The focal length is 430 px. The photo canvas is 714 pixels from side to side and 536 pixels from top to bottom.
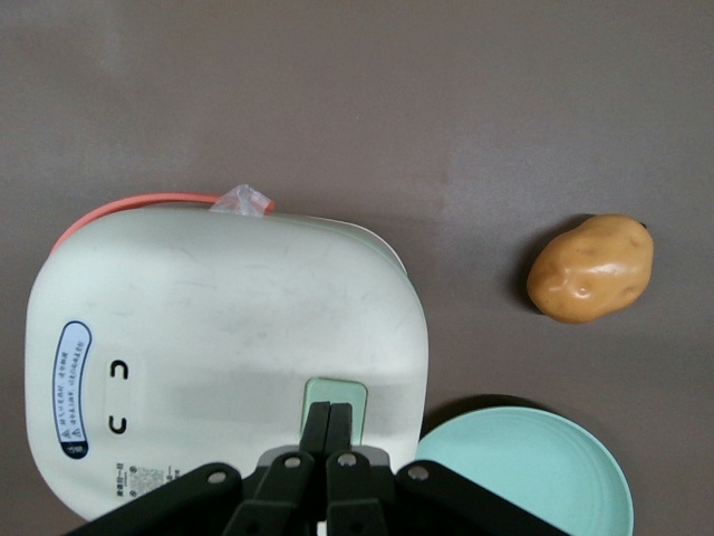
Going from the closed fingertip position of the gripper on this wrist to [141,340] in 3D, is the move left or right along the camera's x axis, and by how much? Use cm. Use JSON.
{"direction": "left", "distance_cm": 8.3}

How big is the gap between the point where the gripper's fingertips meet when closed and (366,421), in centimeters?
2.9

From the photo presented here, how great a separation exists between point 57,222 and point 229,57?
0.681 ft

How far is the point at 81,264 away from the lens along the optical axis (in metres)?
0.18

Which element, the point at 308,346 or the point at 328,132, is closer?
the point at 308,346

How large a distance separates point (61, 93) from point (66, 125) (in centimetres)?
2.6

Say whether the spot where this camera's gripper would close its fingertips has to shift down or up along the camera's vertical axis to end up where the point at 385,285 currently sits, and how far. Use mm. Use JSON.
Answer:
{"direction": "up", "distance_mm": 46}

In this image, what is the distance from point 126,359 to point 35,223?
0.28 metres

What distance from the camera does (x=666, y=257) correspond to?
338 mm

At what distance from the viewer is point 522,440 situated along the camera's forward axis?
35.6 cm

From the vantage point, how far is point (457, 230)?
1.141 feet

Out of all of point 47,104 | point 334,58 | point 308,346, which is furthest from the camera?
point 47,104

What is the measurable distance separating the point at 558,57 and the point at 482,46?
0.06 metres

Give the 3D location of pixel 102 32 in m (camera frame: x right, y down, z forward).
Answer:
(-0.214, -0.194, 0.350)

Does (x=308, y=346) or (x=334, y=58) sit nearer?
(x=308, y=346)

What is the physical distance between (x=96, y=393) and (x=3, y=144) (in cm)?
31.2

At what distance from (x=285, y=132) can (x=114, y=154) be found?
14.9 cm

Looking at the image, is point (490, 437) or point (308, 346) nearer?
point (308, 346)

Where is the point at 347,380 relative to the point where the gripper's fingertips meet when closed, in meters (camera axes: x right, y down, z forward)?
(0.004, -0.008, 0.021)

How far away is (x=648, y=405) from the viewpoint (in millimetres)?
353

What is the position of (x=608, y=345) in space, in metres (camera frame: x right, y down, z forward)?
(0.202, 0.063, 0.350)

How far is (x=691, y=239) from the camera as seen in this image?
335 millimetres

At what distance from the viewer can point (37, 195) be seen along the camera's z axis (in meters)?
0.37

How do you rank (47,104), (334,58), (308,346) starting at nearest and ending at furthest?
1. (308,346)
2. (334,58)
3. (47,104)

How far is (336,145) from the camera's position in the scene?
347 mm

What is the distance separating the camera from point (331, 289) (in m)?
0.17

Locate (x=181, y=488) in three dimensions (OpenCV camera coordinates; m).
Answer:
(-0.041, 0.050, 0.098)
